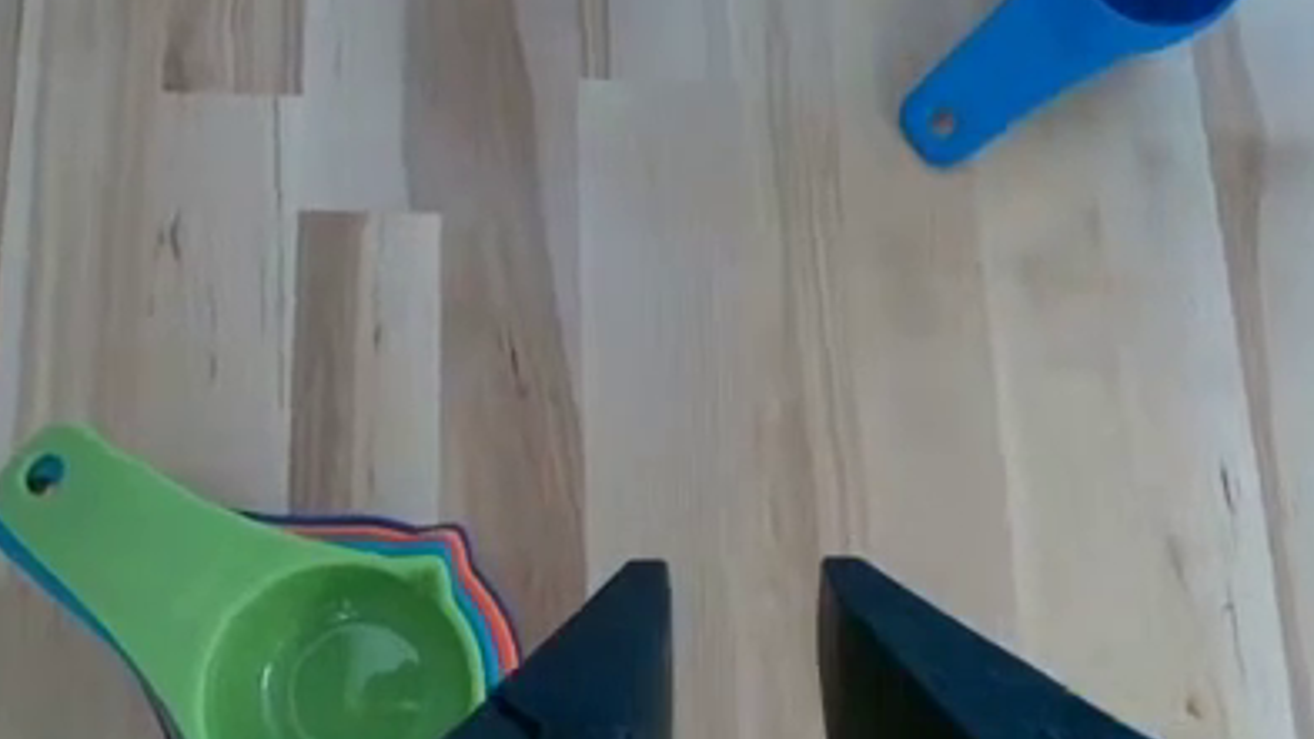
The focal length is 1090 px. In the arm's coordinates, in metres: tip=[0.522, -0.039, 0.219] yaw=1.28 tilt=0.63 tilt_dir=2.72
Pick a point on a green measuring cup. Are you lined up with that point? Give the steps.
Green measuring cup: at (302, 650)
Where the gripper would land if lowered vertically: (615, 671)
Offset right in the picture ~ -0.079 m
Offset up in the picture ~ 0.002 m
Picture right, in the arm's axes = (cos(yaw), sin(yaw)) = (cos(1.28), sin(1.28)) = (0.287, 0.958)
Picture up, in the arm's axes = (-sin(yaw), cos(yaw)) = (-0.958, 0.287)
Move = offset right * picture right + offset up * picture up = -0.079 * (0.287, 0.958) + 0.002 * (-0.958, 0.287) = (-0.025, -0.075) m
Goal = tip + move = (0.522, -0.039) + (-0.025, -0.075) = (0.497, -0.114) m
Length of the move = sqrt((-0.025)**2 + (-0.075)**2) = 0.079 m
Lined up (within 0.02 m)? 0.079 >= 0.02, so no
